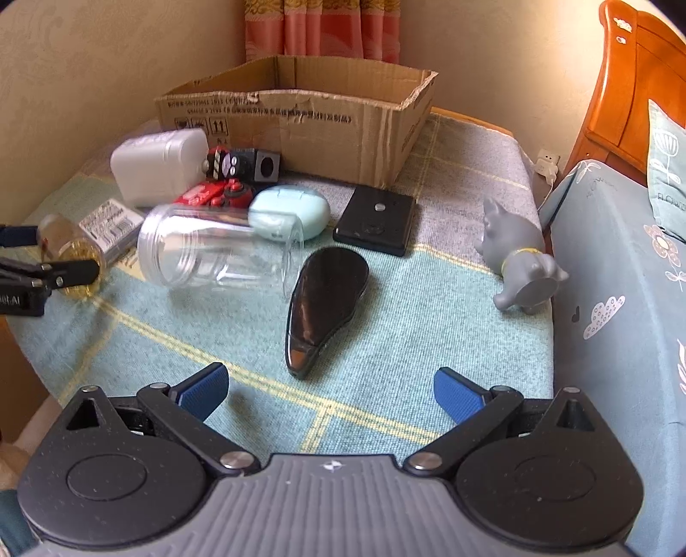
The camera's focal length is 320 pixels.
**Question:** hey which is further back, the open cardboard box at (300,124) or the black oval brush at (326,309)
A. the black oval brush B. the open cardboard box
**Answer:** B.

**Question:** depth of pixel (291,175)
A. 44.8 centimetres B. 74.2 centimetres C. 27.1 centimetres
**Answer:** C.

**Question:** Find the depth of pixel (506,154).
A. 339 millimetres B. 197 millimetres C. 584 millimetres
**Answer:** A.

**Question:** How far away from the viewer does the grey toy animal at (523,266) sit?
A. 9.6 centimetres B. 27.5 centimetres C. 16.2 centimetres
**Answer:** C.

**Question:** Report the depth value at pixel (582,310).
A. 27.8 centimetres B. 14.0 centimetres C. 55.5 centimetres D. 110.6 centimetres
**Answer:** C.

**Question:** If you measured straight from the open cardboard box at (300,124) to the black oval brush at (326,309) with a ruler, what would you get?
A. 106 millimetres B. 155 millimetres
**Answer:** B.

